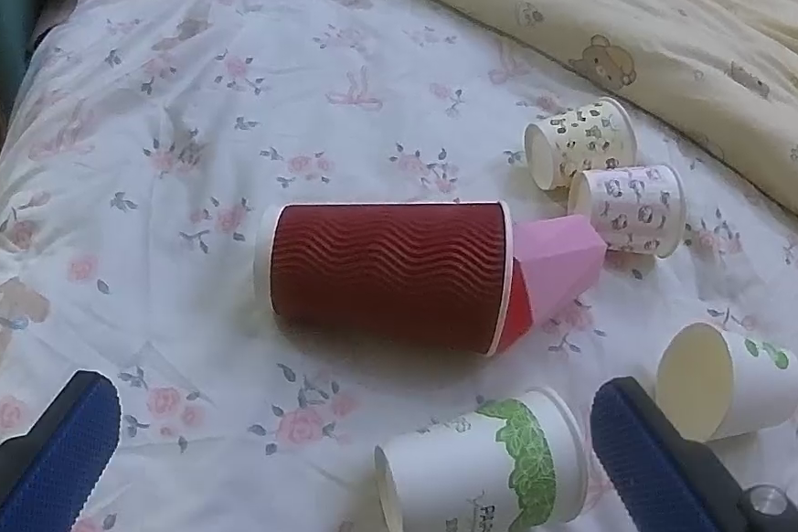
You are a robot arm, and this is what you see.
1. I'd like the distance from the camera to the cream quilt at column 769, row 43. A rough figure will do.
I'd estimate 519 millimeters.
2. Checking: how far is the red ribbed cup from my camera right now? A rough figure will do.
About 273 millimeters from the camera.
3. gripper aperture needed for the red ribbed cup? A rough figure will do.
Around 70 millimeters, I'd say.
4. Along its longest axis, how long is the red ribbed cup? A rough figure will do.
Best guess, 127 millimeters.
